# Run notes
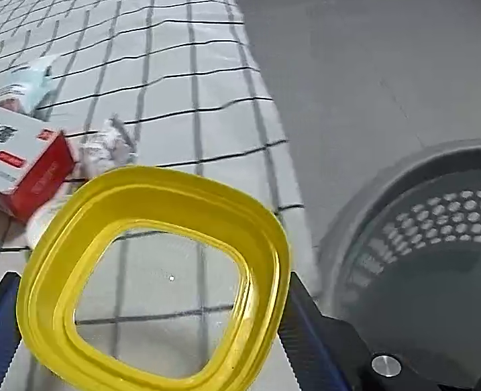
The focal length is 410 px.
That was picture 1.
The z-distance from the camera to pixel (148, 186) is 0.128 meters.
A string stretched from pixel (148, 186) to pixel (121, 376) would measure 0.059 meters.
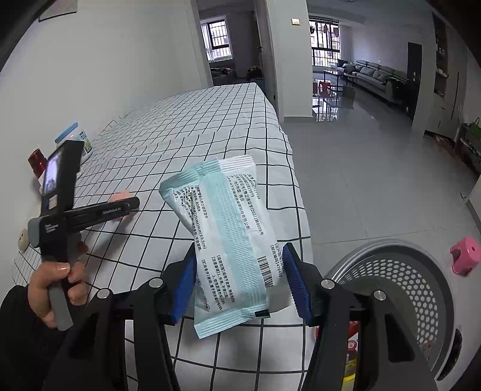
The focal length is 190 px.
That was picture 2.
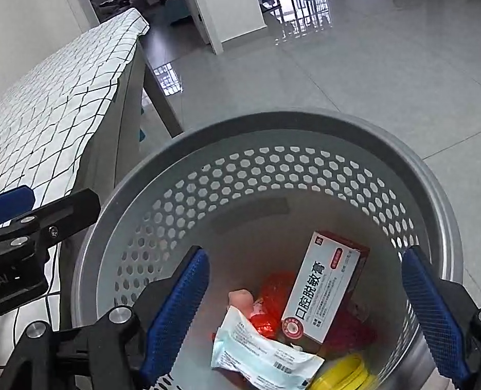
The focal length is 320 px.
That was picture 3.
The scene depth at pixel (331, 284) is 0.282 meters.
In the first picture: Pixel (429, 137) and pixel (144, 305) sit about 1.325 meters from each other.
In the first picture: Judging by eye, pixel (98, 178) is 0.125 meters from the camera.
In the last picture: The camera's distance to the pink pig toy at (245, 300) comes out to 0.382 meters.
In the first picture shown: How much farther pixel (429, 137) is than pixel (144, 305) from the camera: 1.108 meters.
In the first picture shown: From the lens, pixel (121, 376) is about 0.100 meters away.
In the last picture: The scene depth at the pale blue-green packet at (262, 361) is 0.290 meters.
